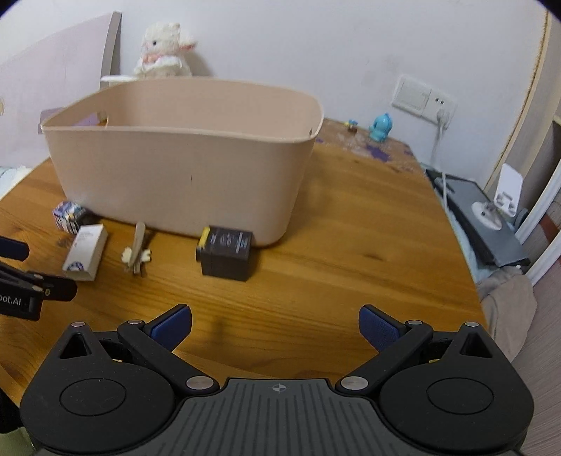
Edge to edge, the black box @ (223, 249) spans 1.7 inches.
